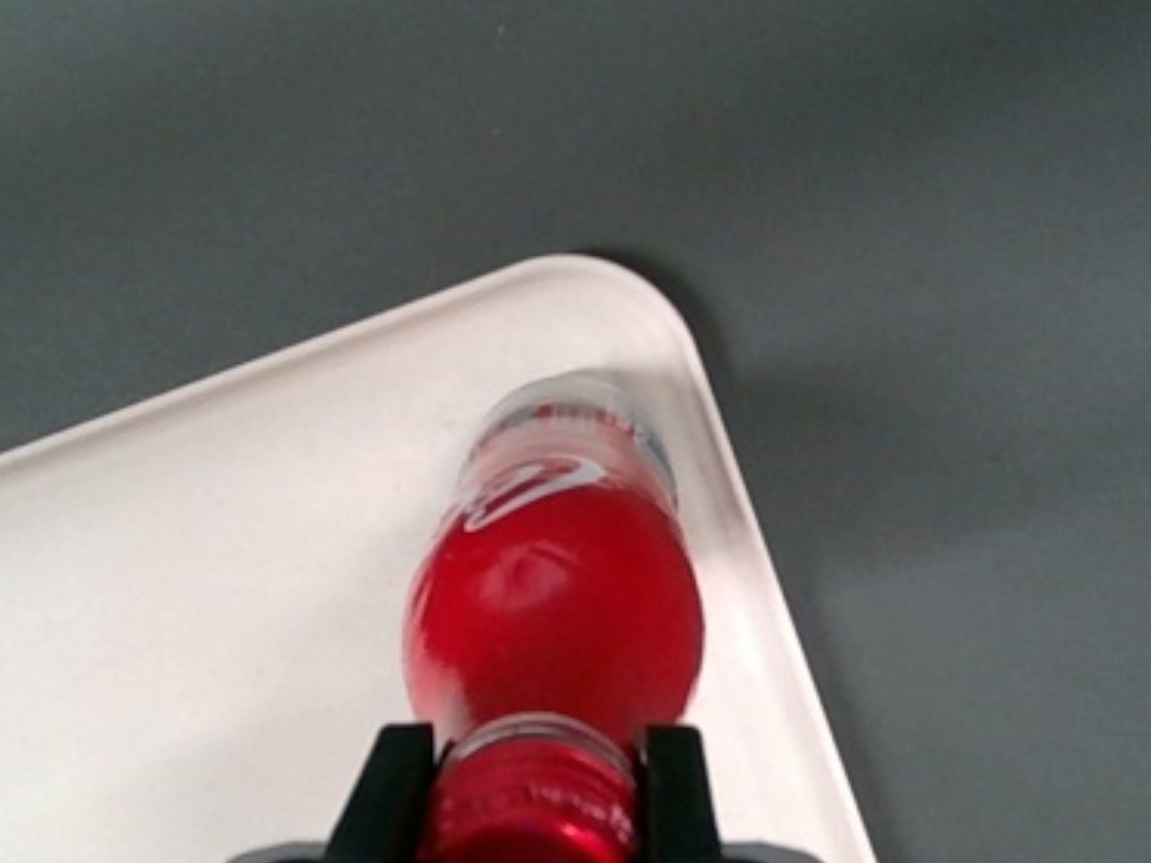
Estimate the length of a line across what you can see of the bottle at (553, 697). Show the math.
Real size ≈ 4.0 cm
Edge pixels: (413, 697), (685, 697)
Apparent size = 685 - 413 = 272 px
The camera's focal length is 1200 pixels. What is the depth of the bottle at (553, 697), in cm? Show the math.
Distance = focal length * real size / apparent size = 1200 * 4.0 / 272 = 17.6 cm
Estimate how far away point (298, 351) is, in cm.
30.4
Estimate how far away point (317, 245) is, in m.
0.305
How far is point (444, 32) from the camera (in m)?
0.297
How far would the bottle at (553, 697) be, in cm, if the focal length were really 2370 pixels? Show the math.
Distance = focal length * real size / apparent size = 2370 * 4.0 / 272 = 34.9 cm
